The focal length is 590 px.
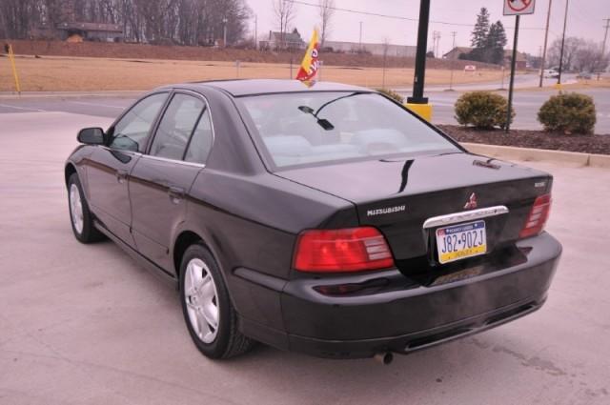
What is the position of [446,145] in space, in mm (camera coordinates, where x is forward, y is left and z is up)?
(3670, -876, 354)

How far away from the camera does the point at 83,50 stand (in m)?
66.2

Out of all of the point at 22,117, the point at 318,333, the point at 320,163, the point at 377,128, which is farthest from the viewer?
the point at 22,117

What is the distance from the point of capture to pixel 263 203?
2.75 meters

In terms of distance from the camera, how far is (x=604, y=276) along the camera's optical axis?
456 centimetres

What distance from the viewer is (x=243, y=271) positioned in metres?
2.80

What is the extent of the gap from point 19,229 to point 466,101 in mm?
9237

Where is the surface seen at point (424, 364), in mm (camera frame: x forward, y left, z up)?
(3236, -653, -885)

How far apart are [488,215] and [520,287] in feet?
1.35

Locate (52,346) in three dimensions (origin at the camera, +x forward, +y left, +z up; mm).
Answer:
(3449, 1467, -837)

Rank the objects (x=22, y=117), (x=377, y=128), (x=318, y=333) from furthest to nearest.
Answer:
(x=22, y=117), (x=377, y=128), (x=318, y=333)

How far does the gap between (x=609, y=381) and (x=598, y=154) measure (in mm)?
7207

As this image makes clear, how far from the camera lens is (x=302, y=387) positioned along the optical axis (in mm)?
3012

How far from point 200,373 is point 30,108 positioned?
64.6 feet

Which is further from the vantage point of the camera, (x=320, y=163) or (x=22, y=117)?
(x=22, y=117)

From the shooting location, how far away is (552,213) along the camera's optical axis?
21.2ft

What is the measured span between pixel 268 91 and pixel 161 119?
0.80 metres

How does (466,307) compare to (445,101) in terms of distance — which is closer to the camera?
(466,307)

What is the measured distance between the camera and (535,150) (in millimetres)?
9898

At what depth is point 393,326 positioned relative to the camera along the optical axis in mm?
2537

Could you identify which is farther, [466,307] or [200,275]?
[200,275]

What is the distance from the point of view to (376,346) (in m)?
2.56

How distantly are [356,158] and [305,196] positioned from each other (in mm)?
688
